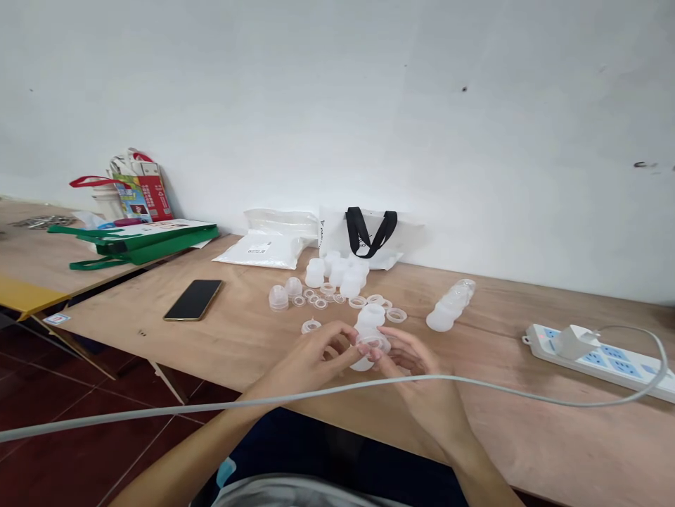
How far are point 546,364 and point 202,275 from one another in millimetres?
823

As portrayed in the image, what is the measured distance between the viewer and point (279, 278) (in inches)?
25.07

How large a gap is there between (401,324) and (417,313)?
2.71 inches

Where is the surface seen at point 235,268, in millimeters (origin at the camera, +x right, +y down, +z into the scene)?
(-318, 63, 666)

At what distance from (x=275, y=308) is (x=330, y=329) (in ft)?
0.871

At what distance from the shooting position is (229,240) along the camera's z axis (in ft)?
2.783

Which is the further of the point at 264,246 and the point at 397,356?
the point at 264,246

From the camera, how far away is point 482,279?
78.9 cm

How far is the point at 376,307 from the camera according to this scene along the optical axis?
423 millimetres

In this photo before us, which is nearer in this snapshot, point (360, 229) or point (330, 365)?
point (330, 365)

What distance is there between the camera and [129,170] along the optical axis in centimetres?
70.0

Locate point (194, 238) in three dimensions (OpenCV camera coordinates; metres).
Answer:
(-0.512, -0.071, 0.755)

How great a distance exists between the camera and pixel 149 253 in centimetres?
63.3

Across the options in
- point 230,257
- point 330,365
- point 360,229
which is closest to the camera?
point 330,365

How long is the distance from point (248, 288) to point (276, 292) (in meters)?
0.130

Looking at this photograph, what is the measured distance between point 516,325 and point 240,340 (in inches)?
24.88

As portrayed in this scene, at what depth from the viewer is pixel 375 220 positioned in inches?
23.29

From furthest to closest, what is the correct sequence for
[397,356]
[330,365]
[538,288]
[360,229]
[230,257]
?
1. [538,288]
2. [230,257]
3. [360,229]
4. [397,356]
5. [330,365]

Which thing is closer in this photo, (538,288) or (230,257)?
(230,257)

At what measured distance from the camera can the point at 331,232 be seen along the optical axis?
0.617 m

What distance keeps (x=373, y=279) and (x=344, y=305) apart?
0.603 ft

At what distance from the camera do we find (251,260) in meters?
0.664

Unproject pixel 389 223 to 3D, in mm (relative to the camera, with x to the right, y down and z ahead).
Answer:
(130, -101, 584)
